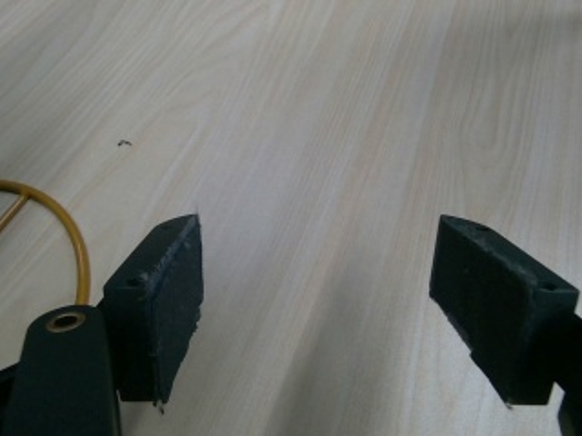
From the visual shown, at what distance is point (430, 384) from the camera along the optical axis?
159mm

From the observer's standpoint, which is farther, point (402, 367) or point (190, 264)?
point (402, 367)

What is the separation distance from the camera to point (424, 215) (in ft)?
0.651

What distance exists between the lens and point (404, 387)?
159 mm

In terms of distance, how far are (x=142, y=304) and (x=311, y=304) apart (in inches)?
4.56

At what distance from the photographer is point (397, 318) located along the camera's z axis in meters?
0.173

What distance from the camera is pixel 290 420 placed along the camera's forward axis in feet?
0.506

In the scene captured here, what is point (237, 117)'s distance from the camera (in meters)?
0.237

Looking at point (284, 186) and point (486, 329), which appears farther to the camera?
point (284, 186)

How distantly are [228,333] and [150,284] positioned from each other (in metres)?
0.107

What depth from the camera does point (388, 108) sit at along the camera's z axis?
0.773 feet

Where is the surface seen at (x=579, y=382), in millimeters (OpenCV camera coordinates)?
(49, 28, 68)

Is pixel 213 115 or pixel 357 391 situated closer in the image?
pixel 357 391

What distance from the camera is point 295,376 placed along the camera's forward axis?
16.2 centimetres

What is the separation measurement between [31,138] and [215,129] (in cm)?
11.2

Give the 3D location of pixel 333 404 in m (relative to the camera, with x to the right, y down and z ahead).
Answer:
(0.017, 0.074, 0.157)

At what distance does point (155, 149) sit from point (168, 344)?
0.171 m
